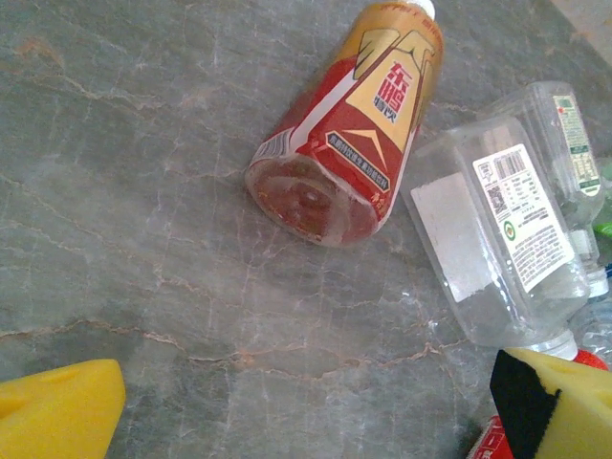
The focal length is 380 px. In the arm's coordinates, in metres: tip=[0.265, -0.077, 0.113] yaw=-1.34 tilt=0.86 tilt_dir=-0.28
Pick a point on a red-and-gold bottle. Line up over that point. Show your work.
Red-and-gold bottle: pixel (344, 143)
Going straight down, the gripper lands at: (203, 353)
Gap right in the picture ~ 0.039 m
Gap up in the picture ~ 0.088 m
Picture right, in the arm's axes = (cos(yaw), sin(yaw)) = (cos(-1.34), sin(-1.34)) = (0.229, -0.973)
Picture up, in the arm's axes = (-sin(yaw), cos(yaw)) = (0.973, 0.229)
Move = gap right * picture right + gap up * picture up = 0.039 * (0.229, -0.973) + 0.088 * (0.973, 0.229) = (0.095, -0.018) m
Goal = tip + move = (0.265, -0.077) + (0.095, -0.018) = (0.360, -0.095) m
Distance to move = sqrt(0.095**2 + (-0.018)**2) = 0.097 m
Lined up before the move (within 0.02 m)? 0.097 >= 0.02, so no
